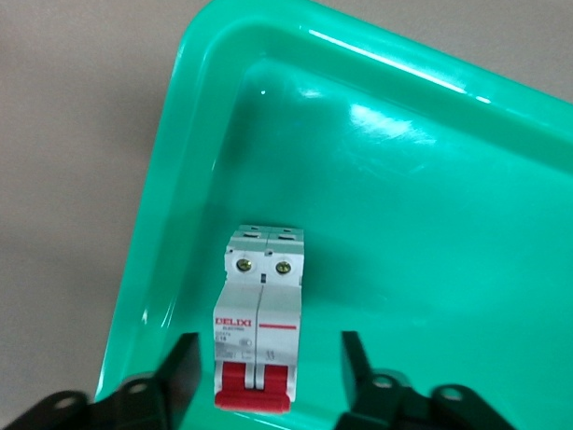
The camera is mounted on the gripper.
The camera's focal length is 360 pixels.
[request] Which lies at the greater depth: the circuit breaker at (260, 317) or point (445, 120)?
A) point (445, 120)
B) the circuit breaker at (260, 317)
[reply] A
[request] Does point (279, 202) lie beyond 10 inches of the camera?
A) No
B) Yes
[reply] A
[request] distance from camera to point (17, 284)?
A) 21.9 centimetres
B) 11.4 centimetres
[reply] A
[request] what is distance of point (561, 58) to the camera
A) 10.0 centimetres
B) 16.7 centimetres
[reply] B
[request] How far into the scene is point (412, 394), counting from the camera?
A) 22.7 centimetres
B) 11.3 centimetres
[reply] B
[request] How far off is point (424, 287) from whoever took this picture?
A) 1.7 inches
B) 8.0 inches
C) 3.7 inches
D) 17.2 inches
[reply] B
